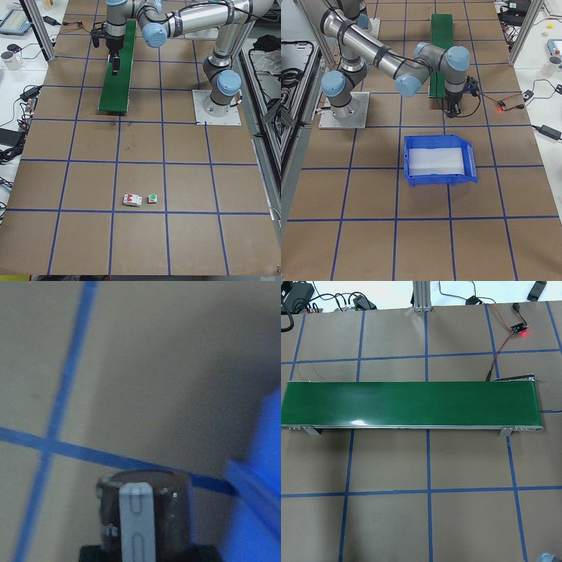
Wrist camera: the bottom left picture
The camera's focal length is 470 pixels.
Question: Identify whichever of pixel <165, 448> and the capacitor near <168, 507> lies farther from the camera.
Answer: Between pixel <165, 448> and the capacitor near <168, 507>, the one lying at greater depth is pixel <165, 448>.

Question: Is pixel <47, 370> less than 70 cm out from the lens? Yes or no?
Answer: Yes.

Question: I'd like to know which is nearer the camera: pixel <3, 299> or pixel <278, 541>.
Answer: Comparing pixel <3, 299> with pixel <278, 541>, the nearer to the camera is pixel <278, 541>.

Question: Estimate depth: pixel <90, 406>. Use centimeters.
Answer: The z-distance from the camera to pixel <90, 406> is 33.9 cm.

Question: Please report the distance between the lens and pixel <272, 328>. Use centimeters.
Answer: The depth at pixel <272, 328> is 33.8 cm.

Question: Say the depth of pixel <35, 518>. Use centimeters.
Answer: From the lens, pixel <35, 518> is about 34.9 cm away.

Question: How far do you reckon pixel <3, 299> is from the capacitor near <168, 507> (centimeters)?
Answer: A string stretched from pixel <3, 299> to the capacitor near <168, 507> would measure 23.8 cm.

